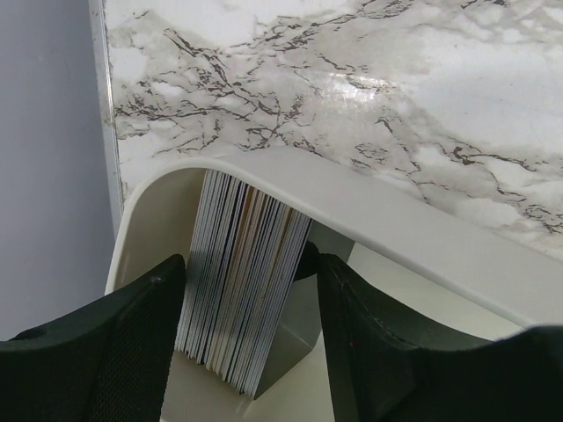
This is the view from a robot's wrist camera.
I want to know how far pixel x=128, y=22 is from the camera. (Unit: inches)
Close to 7.5 inches.

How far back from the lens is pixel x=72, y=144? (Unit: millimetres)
About 236 millimetres.

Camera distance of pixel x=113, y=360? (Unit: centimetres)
Close to 7.7 centimetres.

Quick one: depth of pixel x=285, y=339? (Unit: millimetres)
That's 157 millimetres.

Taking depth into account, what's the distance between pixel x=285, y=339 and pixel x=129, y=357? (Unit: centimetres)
About 8.2 centimetres.

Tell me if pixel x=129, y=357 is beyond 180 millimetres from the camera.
no

